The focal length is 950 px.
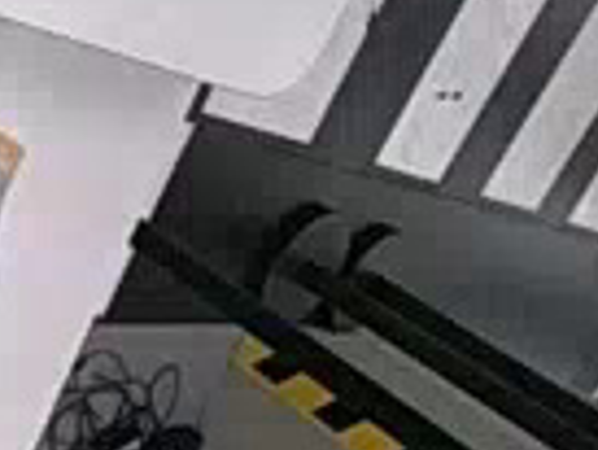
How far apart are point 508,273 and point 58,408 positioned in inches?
86.68

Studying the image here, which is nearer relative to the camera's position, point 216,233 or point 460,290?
point 216,233

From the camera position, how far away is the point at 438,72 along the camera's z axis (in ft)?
7.866

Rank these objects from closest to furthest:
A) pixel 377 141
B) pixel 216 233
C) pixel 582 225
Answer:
pixel 216 233, pixel 377 141, pixel 582 225

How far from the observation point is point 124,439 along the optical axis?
2077mm

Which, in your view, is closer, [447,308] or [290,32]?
[290,32]

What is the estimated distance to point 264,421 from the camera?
226.8 cm

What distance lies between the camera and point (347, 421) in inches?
85.93

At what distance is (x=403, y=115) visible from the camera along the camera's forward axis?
2.369 metres

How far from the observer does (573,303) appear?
463.9cm

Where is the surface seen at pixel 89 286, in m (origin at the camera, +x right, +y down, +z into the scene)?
(-0.122, 0.035, 0.543)

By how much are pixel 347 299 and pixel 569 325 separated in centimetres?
286.6

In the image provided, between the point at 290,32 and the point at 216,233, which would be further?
the point at 216,233

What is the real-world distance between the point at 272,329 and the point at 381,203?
3.836 feet

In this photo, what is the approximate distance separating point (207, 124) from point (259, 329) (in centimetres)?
50.6

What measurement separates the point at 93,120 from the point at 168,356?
65.71 inches

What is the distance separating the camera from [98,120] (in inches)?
18.54

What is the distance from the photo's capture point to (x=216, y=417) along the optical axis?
2.329 metres

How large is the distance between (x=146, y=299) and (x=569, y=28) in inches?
60.93

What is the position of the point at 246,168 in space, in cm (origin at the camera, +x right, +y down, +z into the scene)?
(-11.3, -11.3, 195.5)

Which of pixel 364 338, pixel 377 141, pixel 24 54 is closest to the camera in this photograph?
pixel 24 54

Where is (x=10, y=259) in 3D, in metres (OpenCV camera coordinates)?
(-0.149, 0.017, 0.476)

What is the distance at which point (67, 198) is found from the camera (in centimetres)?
48.5
